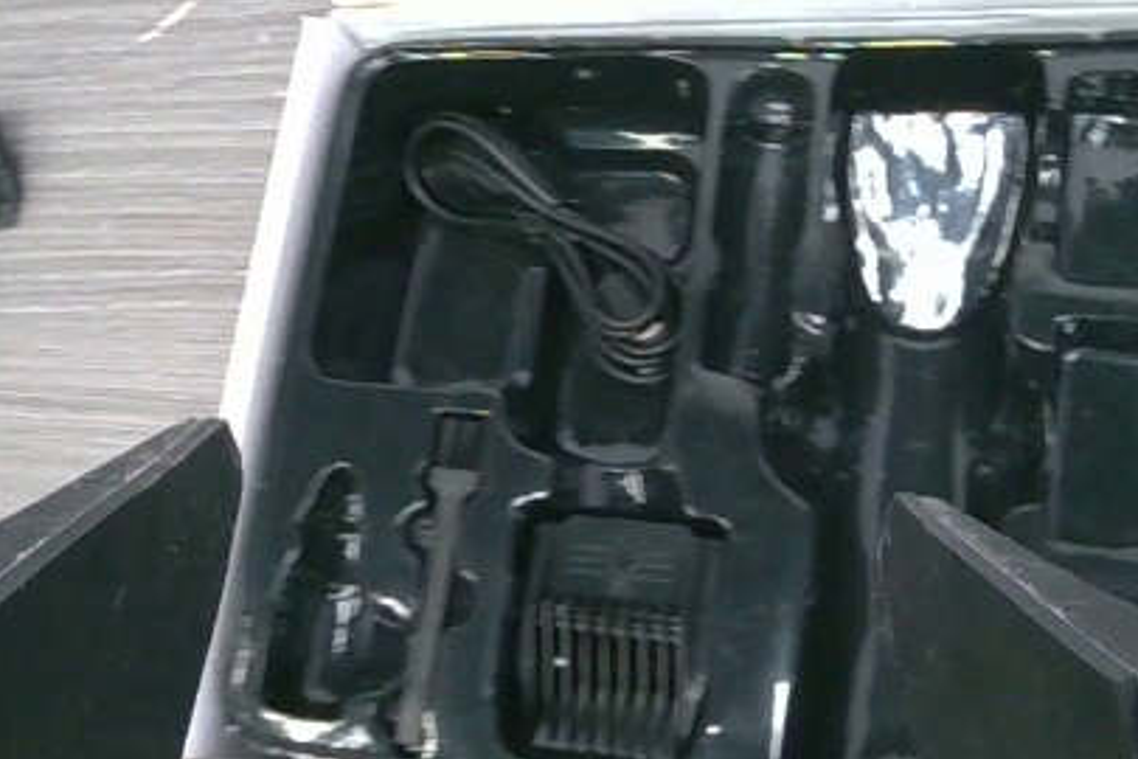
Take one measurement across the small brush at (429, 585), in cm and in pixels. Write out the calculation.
True size ≈ 8.2 cm
Edges: (396, 746), (466, 413)
Size in pixels = √((466 - 396)² + (746 - 413)²) = 340 px
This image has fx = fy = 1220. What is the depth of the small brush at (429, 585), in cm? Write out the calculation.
Depth = focal length × true size / size in pixels = 1220 × 8.2 / 340 = 29.4 cm
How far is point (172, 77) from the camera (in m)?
0.430
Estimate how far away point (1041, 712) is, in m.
0.101
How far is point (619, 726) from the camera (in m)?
0.279
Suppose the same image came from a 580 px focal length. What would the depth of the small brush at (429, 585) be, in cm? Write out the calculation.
Depth = focal length × true size / size in pixels = 580 × 8.2 / 340 = 14.0 cm
